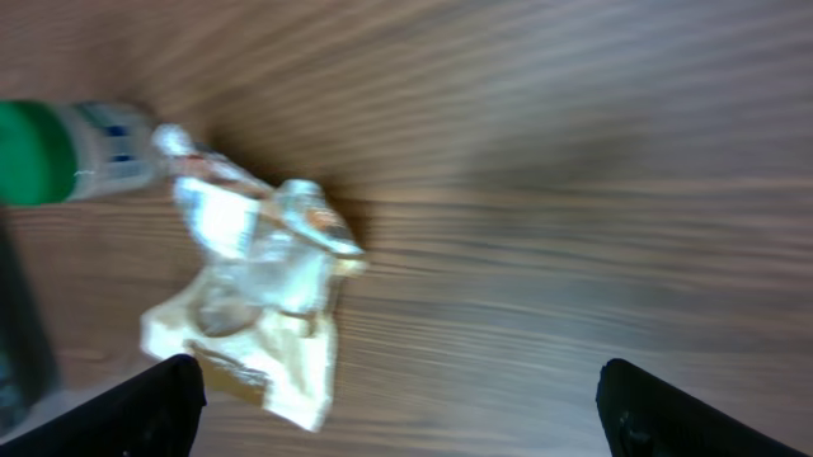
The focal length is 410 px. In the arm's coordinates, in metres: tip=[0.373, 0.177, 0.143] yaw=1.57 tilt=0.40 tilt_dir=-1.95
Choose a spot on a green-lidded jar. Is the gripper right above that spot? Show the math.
Green-lidded jar: at (80, 154)
Spot straight below the gripper: (503, 220)
Gap right in the picture ≈ -0.259 m
Gap up in the picture ≈ 0.031 m
Picture right, in the arm's axes = (cos(yaw), sin(yaw)) = (cos(1.57), sin(1.57)) = (0.001, 1.000)
Picture up, in the arm's axes = (-sin(yaw), cos(yaw)) = (-1.000, 0.001)
Move = gap right × picture right + gap up × picture up = -0.259 × (0.001, 1.000) + 0.031 × (-1.000, 0.001) = (-0.031, -0.259) m
Goal = tip + move = (0.373, 0.177) + (-0.031, -0.259) = (0.342, -0.082) m
Distance to move = √((-0.031)² + (-0.259)²) = 0.261 m
Lined up (within 0.02 m)? 0.261 ≥ 0.02, so no
